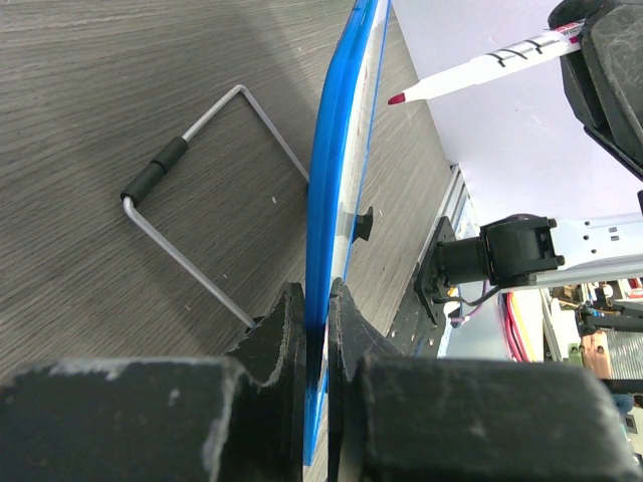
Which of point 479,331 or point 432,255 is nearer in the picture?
point 432,255

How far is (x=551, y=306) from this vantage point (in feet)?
4.59

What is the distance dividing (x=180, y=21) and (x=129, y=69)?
62 mm

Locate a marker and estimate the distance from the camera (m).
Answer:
(472, 72), 0.151 m

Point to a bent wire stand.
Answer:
[156,170]

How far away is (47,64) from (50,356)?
5.20 inches

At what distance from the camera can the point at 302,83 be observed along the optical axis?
0.36m

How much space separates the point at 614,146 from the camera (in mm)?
180

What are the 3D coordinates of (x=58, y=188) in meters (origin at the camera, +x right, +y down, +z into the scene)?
(-0.118, -0.025, 0.175)

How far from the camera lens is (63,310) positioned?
0.552ft

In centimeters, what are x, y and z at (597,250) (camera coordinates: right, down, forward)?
(32.4, 0.9, 46.0)

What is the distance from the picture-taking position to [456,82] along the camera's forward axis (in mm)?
153

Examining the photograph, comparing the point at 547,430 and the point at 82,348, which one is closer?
the point at 547,430

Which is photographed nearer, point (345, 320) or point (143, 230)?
point (345, 320)

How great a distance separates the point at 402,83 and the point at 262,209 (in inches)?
17.43

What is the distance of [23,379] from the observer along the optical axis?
0.03 meters

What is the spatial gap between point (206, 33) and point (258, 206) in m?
0.12

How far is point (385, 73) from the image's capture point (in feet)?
1.87

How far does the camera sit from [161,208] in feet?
0.71
